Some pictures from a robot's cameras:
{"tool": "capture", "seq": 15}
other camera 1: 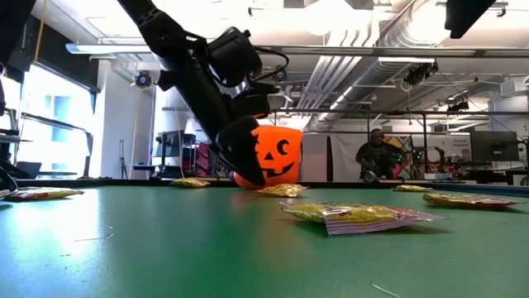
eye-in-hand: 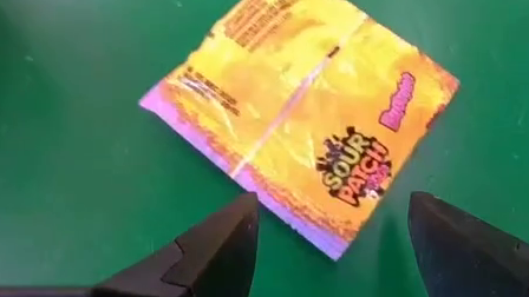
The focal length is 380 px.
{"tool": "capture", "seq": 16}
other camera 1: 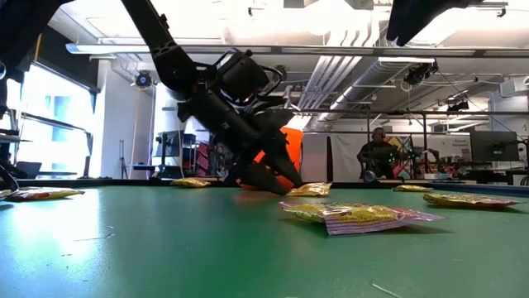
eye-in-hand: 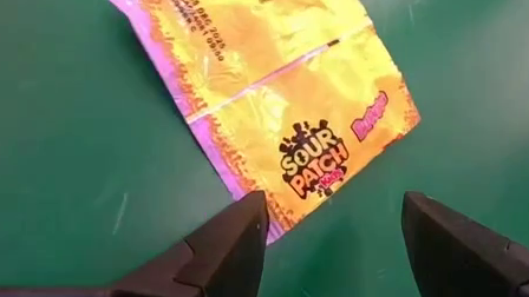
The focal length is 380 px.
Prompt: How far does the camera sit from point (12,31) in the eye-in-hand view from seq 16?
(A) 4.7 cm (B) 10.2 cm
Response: B

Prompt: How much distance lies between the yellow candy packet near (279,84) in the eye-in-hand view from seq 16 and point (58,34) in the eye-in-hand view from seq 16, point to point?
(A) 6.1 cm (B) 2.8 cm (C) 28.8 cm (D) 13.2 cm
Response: A

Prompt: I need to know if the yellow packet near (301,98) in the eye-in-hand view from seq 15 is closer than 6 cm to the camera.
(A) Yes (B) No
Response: B

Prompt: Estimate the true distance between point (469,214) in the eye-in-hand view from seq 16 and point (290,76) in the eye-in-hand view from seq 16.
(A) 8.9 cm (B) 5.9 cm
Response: A

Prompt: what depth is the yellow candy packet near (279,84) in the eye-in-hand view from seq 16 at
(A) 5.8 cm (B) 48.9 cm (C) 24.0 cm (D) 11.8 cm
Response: D

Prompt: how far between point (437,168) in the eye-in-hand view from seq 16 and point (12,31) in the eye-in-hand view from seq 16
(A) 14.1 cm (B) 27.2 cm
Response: A

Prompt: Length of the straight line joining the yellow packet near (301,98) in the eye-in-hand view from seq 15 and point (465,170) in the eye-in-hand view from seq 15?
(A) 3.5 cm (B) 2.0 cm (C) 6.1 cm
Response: C

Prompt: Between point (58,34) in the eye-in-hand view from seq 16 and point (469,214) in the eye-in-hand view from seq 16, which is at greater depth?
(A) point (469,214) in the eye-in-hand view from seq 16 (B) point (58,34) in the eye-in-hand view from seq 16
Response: A

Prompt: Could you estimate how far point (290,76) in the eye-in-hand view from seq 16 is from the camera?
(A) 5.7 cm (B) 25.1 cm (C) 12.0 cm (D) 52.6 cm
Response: C

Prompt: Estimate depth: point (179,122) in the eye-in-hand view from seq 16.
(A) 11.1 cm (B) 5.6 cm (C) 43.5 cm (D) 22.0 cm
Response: A

